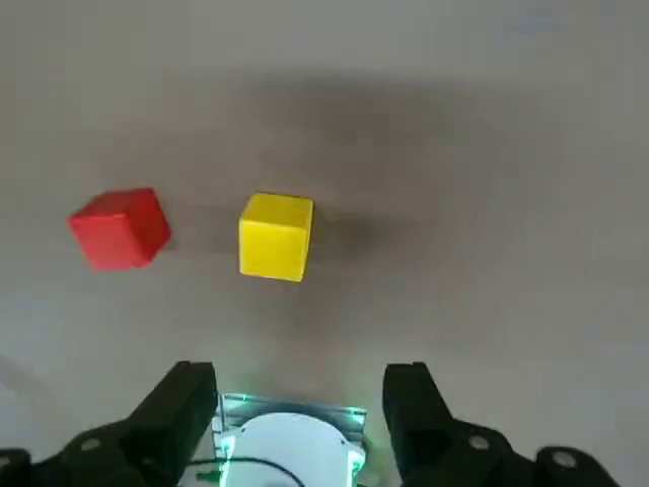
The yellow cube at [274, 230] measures 5.0 cm across.
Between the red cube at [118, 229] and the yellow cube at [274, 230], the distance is 11.8 cm.
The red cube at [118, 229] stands 5.1 cm high.
